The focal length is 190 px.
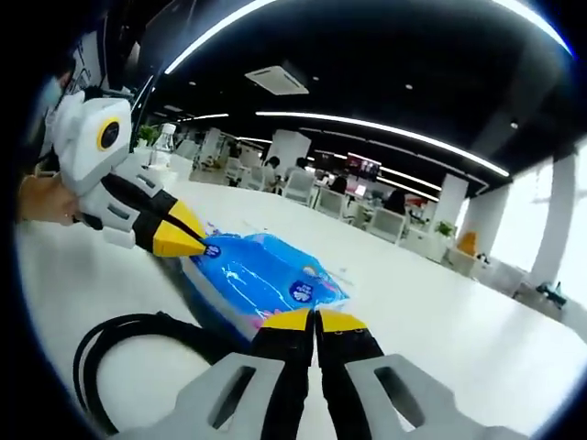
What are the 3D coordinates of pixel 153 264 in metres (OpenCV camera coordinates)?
(-0.188, 0.049, 0.176)

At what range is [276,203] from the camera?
88.8cm

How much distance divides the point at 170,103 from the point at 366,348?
6984 mm

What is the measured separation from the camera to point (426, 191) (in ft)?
14.796

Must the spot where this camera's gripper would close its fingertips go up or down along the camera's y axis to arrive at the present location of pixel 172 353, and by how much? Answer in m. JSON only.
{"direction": "down", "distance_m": 0.040}

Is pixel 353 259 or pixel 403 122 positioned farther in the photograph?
pixel 403 122

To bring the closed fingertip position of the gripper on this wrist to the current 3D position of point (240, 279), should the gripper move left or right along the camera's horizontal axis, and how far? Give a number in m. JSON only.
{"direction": "left", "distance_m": 0.070}

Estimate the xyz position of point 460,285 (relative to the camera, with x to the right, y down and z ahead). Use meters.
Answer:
(0.551, 0.225, 0.532)

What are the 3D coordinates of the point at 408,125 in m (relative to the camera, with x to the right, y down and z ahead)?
(1.979, -1.987, 3.211)

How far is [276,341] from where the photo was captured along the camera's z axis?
7.2 centimetres

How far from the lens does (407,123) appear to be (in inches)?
124.57

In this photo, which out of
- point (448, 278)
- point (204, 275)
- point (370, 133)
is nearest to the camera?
point (204, 275)

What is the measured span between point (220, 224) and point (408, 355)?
0.410 m

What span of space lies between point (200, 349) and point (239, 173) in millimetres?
4454

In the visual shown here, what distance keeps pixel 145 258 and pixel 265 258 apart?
16.7 centimetres

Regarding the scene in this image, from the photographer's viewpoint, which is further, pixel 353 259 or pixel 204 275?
pixel 353 259

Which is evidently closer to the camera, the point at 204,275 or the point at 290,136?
the point at 204,275

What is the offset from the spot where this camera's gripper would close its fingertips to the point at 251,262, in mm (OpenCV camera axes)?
(-62, -21, 37)

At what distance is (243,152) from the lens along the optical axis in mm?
4584

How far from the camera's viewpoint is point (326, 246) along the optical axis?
0.504 meters

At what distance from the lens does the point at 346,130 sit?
4.427 meters

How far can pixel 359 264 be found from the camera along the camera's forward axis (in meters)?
0.445

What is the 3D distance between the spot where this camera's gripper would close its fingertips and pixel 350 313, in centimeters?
13.2

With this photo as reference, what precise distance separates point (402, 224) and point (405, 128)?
238.1cm

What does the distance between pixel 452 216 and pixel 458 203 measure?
1.224 feet

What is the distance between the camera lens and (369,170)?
127.44 inches

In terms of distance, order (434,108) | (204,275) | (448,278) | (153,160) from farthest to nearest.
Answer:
(434,108)
(448,278)
(153,160)
(204,275)
